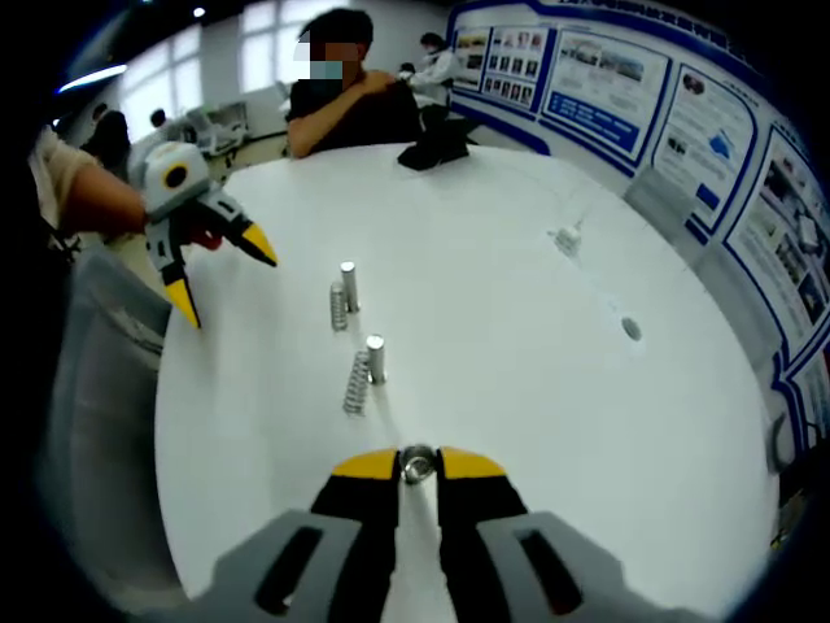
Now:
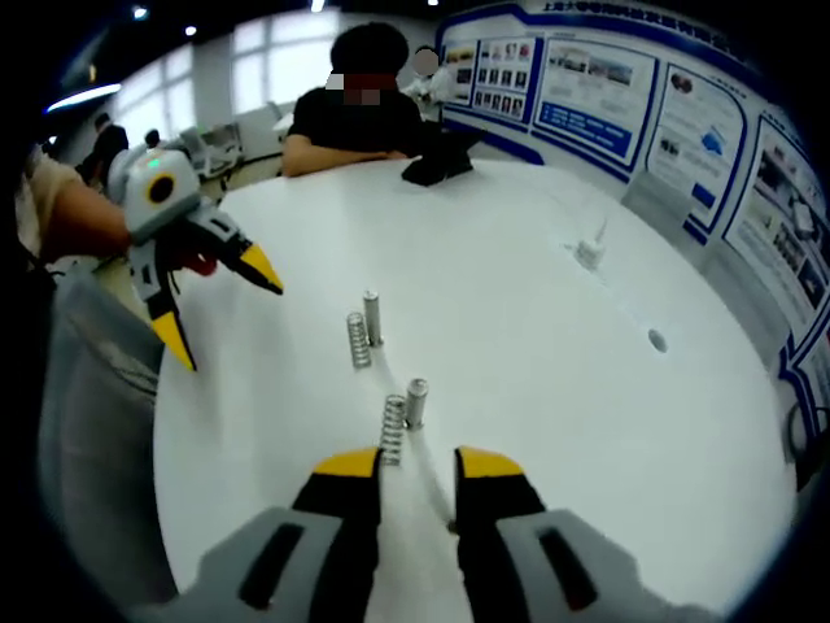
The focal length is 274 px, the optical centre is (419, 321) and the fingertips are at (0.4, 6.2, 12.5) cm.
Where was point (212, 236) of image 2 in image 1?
[218, 216]
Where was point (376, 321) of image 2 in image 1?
[354, 290]
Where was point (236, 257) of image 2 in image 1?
[239, 234]
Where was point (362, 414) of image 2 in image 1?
[340, 375]
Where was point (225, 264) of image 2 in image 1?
[229, 240]
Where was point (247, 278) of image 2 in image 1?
[247, 252]
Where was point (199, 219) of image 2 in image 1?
[208, 201]
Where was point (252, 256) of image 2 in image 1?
[252, 234]
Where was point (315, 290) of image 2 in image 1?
[307, 263]
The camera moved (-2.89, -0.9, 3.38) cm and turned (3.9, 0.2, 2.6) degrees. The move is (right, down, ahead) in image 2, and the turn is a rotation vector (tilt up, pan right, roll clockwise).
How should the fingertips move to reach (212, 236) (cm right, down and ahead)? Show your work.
Match in image 1: (218, 216)
Lens distortion: too large to triangulate
Depth ≈ 17.4 cm
Right of the camera ≈ -17.6 cm
Down from the camera ≈ -7.1 cm
From the fingertips = (right, down, depth) − fingertips = (-17.6, -7.1, 17.4) − (0.4, 6.2, 12.5) = (-18.0, -13.3, 4.9) cm
Would the fingertips close on that exact spot? no
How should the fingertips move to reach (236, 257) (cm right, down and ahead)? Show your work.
Match in image 1: (239, 234)
Lens distortion: too large to triangulate
Depth ≈ 18.2 cm
Right of the camera ≈ -14.9 cm
Down from the camera ≈ -5.2 cm
From the fingertips = (right, down, depth) − fingertips = (-14.9, -5.2, 18.2) − (0.4, 6.2, 12.5) = (-15.3, -11.4, 5.7) cm
Would the fingertips close on that exact spot? no
